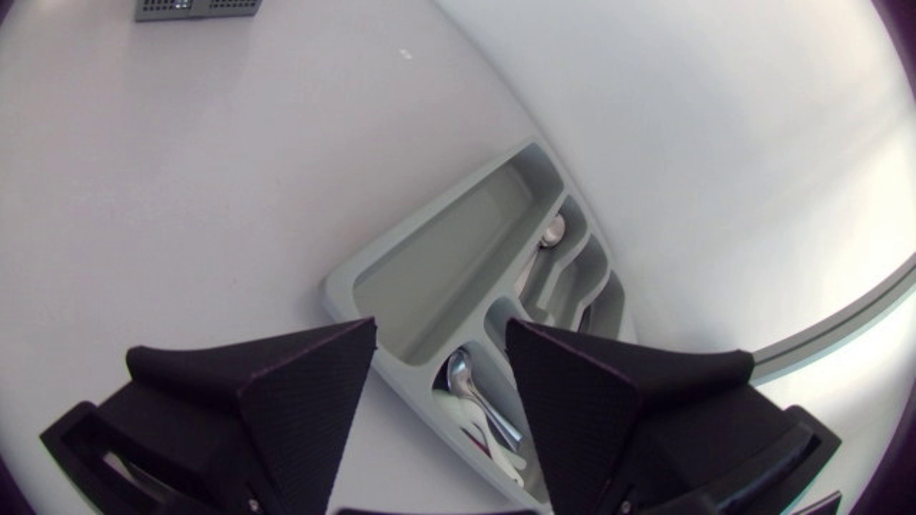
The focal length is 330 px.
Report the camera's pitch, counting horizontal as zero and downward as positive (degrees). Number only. 41
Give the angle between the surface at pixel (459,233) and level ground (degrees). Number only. 1
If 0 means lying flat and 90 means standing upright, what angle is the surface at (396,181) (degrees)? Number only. 0
